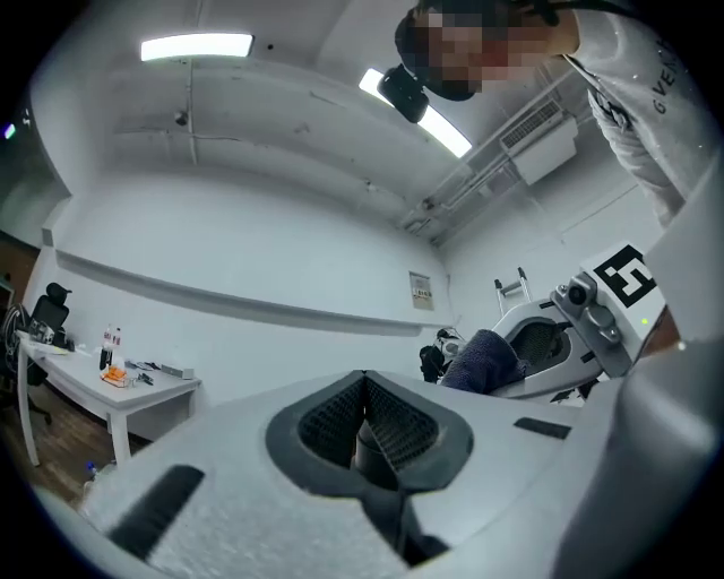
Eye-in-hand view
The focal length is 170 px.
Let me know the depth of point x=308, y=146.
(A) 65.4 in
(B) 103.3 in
(A) 65.4 in
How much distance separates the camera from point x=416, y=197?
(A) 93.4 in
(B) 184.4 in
(A) 93.4 in
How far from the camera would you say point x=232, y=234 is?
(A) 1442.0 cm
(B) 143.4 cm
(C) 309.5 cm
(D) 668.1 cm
(B) 143.4 cm
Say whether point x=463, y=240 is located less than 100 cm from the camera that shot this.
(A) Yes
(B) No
(B) No
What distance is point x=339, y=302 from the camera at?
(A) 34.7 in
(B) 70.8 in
(B) 70.8 in
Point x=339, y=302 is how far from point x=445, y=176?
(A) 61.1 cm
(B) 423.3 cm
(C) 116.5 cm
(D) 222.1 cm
(D) 222.1 cm
